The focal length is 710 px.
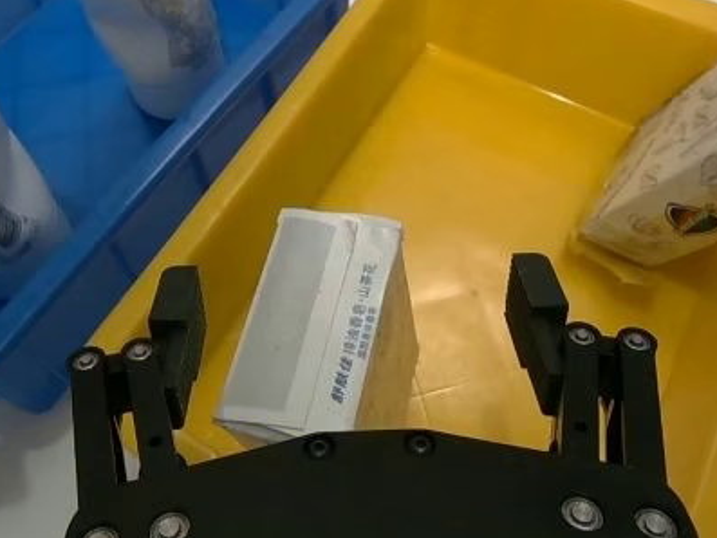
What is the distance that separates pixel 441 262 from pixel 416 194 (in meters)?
0.035

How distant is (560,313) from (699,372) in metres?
0.106

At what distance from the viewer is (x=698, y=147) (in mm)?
241

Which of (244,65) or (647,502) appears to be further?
(244,65)

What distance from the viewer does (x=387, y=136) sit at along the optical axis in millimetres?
332

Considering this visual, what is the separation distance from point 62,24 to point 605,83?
0.278 metres

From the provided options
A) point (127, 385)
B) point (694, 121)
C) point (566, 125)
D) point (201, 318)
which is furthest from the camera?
point (566, 125)

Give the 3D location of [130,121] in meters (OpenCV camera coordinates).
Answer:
(-0.111, -0.072, 0.338)

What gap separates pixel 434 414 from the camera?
278 millimetres

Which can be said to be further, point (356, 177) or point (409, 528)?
point (356, 177)

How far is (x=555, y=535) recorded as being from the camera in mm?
111

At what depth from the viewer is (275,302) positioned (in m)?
0.187

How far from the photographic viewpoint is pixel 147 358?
0.502 ft

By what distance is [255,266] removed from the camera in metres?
0.285

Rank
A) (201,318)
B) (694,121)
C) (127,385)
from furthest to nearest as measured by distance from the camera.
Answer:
(694,121) > (201,318) > (127,385)

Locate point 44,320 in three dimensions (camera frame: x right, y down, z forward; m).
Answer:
(-0.108, 0.018, 0.241)

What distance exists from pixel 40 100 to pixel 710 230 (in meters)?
0.307

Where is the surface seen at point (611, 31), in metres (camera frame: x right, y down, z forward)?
(0.105, -0.099, 0.294)

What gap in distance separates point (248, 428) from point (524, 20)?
225mm

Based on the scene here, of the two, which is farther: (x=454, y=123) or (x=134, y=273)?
(x=454, y=123)

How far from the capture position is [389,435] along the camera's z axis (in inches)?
4.98

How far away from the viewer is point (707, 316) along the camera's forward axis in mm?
267

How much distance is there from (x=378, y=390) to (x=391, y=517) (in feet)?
0.285
